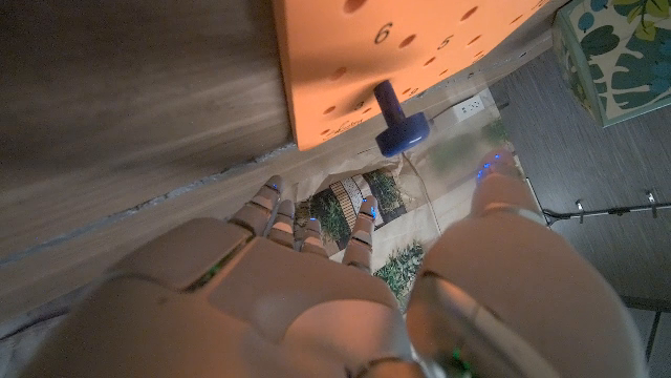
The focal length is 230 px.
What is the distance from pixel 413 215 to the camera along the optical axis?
58.2 centimetres

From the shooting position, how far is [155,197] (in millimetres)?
166

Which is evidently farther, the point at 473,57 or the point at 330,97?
the point at 473,57

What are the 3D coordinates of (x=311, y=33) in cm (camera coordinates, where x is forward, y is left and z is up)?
(7.8, 0.9, 5.0)

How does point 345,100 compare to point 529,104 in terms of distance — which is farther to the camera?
point 529,104

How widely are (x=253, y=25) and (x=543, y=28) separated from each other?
16.12 inches

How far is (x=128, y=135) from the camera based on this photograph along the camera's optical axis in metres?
0.093

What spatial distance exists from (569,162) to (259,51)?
2.008 metres

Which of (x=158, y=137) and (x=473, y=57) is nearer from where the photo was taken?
(x=158, y=137)

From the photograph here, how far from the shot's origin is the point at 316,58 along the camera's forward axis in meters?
0.092

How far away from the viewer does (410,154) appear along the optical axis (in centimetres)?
62.9

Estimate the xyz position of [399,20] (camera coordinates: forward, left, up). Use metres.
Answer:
(0.097, -0.025, 0.067)

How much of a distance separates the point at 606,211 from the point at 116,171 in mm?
2133

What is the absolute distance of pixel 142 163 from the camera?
0.116 metres

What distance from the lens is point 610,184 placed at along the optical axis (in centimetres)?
134.4

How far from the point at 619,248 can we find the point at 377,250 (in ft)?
6.082

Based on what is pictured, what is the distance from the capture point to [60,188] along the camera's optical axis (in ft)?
0.333

